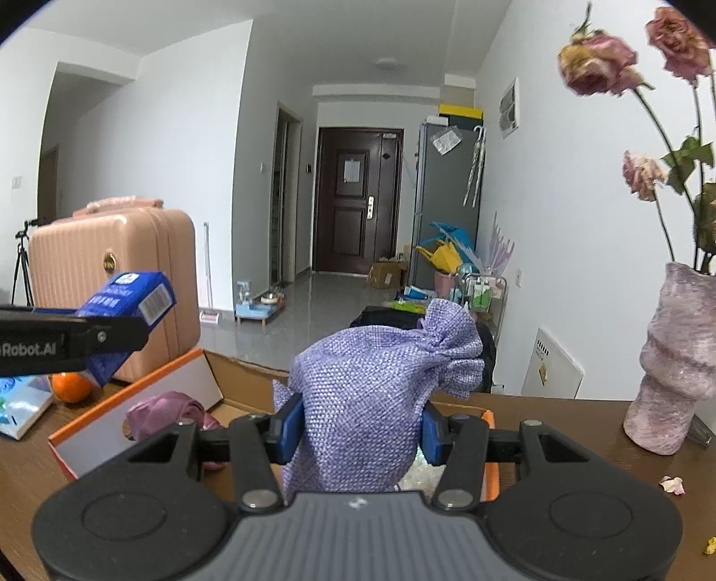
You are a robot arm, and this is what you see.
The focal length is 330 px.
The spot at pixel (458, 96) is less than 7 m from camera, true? Yes
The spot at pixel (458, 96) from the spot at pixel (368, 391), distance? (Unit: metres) 3.74
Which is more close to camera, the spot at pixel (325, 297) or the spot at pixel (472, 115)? spot at pixel (472, 115)
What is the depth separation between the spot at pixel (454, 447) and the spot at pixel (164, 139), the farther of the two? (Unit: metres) 2.18
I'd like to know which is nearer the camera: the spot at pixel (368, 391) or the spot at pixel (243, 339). spot at pixel (368, 391)
